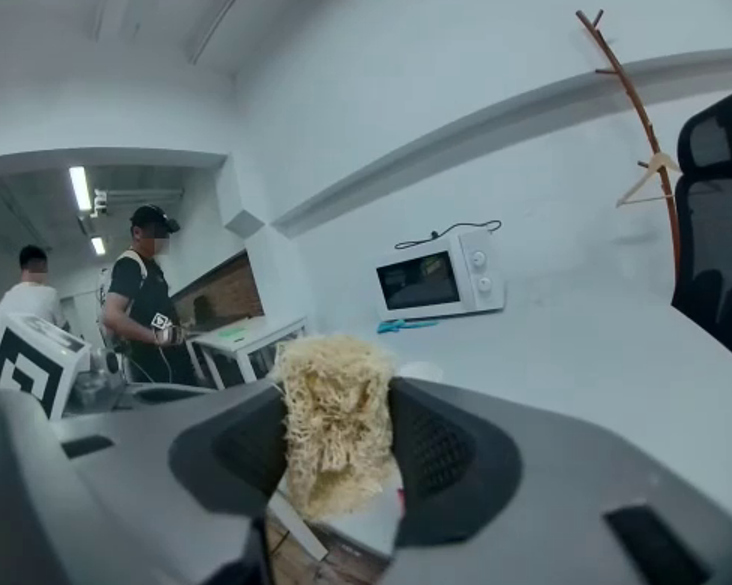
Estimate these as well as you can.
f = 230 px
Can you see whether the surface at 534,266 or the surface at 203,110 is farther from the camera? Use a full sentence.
Seen from the camera, of the surface at 534,266 and the surface at 203,110 the further one is the surface at 203,110.
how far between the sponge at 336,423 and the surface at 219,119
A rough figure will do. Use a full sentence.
A string stretched from the sponge at 336,423 to the surface at 219,119 would measure 2.2 m.
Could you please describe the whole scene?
A gripper holds a rough, pale yellow, fibrous object in a white-walled room. Behind it, a white microwave sits on a white surface, with a wooden coat stand and a black chair to the right. Two people are on the left, one of them wearing a black cap and a dark shirt.
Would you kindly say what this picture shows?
It shows a gripper holding a pale, fibrous, sponge-like object in a white room with a microwave and two people in the background.
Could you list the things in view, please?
A gripper, a pale fibrous object, a microwave, a coat stand with a hanger, a black chair, white tables, ceiling lights and two people.
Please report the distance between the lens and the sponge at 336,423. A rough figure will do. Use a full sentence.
The distance from the camera to the sponge at 336,423 is 0.1 m.
